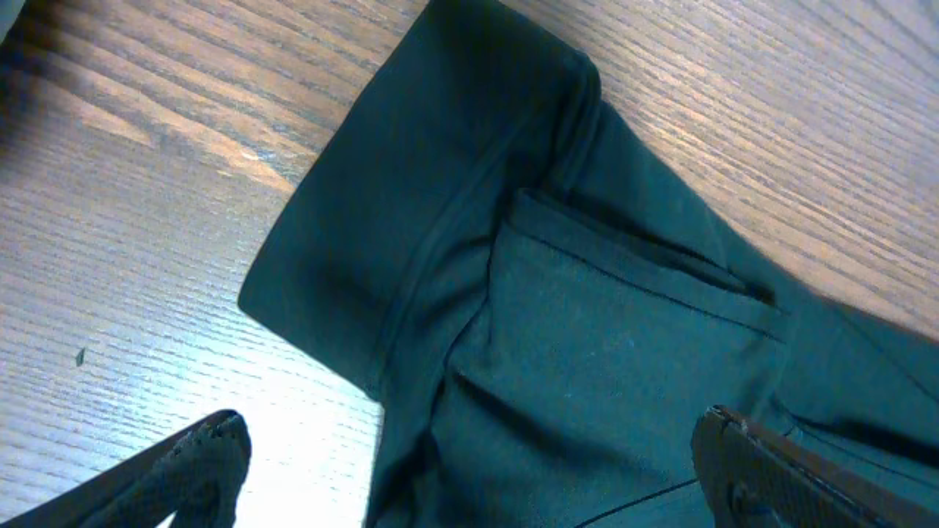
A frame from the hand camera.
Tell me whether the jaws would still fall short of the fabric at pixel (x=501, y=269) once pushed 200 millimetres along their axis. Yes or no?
No

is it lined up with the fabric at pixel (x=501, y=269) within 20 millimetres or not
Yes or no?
No

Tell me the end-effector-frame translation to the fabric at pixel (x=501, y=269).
Right 14 millimetres, then down 29 millimetres, then forward 132 millimetres

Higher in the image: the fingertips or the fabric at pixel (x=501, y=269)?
The fabric at pixel (x=501, y=269)

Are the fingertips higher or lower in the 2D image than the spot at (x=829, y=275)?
Lower

